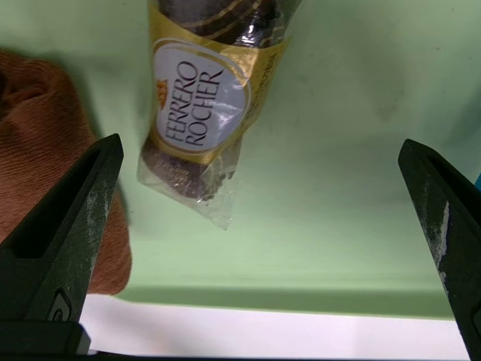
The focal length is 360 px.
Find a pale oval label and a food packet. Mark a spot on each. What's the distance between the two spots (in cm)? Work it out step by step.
Pale oval label: pixel (202, 86), depth: about 9.5 cm
Food packet: pixel (222, 5), depth: about 8.0 cm
Difference in the image plane: about 1.6 cm
Depth difference = 9.5 - 8.0 = 1.5 cm
Straight-line distance = sqrt(difference in the image plane^2 + depth difference^2) = sqrt(1.6^2 + 1.5^2) = 2.2 cm
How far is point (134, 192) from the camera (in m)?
0.200
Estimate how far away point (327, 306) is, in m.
0.209
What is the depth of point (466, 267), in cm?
7.9
